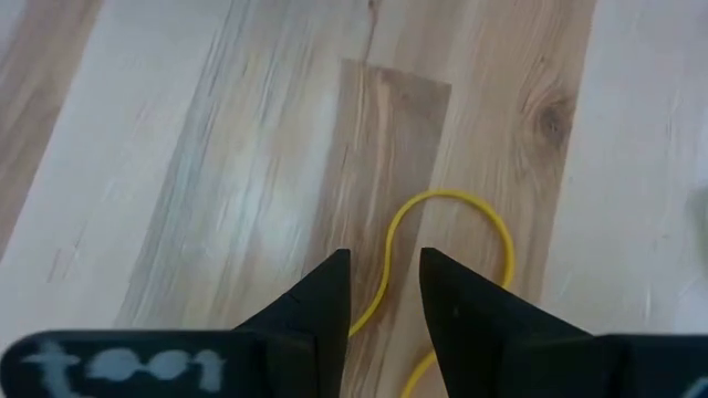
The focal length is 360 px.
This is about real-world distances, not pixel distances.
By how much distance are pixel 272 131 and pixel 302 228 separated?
3.5 cm

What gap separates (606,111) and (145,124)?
16.2 centimetres

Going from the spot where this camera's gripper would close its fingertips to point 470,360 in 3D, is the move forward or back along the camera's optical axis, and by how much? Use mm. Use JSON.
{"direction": "back", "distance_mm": 37}

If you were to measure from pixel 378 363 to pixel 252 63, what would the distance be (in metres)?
0.111

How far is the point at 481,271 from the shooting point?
0.386 feet

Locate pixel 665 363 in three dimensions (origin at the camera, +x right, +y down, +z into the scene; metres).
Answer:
(0.032, 0.016, 0.036)

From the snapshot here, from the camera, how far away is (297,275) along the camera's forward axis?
117 mm

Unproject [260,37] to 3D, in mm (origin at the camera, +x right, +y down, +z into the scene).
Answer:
(-35, -60, 129)

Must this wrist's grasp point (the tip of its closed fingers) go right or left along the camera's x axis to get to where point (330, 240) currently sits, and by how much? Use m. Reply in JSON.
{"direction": "left", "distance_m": 0.019}

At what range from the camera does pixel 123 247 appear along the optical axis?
0.118 m

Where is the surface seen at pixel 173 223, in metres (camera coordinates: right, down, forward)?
(-0.061, 0.007, 0.119)

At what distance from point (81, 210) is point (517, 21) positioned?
16.7cm

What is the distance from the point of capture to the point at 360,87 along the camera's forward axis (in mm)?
126

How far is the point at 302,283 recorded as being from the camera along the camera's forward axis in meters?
0.080

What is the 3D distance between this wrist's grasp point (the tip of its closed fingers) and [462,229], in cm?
2.9

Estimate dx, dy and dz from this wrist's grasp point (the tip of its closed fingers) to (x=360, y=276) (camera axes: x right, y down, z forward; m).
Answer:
(-0.009, 0.005, 0.008)

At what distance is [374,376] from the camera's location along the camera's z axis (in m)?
0.113

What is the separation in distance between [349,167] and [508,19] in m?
0.081

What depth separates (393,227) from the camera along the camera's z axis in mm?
119

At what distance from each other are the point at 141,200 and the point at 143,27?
0.211 ft

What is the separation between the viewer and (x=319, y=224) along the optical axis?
0.120m

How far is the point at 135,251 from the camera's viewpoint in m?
0.118
